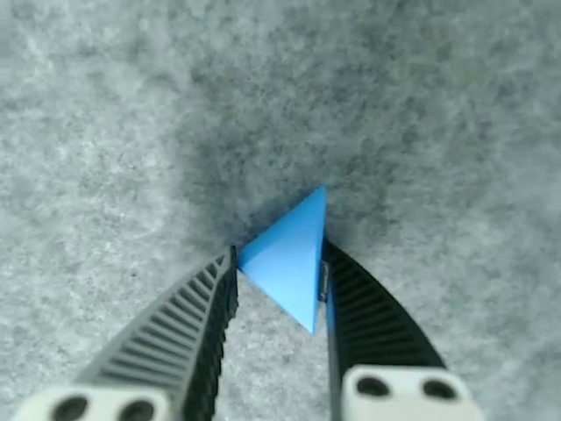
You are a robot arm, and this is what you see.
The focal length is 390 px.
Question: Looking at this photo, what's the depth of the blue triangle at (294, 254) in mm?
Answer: 111 millimeters

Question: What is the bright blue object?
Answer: It is a small block with a triangular face.

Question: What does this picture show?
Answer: A gripper with two black ridged fingers is at a small blue triangular block over a mottled grey surface.

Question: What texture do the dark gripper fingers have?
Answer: The dark gripper fingers have rows of parallel ridges.

